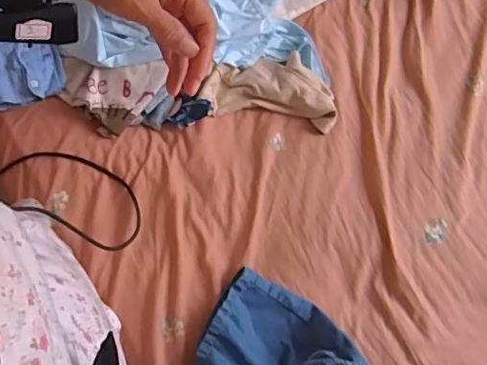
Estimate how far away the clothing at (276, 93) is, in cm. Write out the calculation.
Endpoints: (200, 91), (337, 114)
Physical size ≈ 20.4 cm
Size in pixels = √((337 − 200)² + (114 − 91)²) = 139 px
Focal length ≈ 540 px
Depth = focal length × physical size ÷ size in pixels = 540 × 20.4 ÷ 139 = 79.3 cm
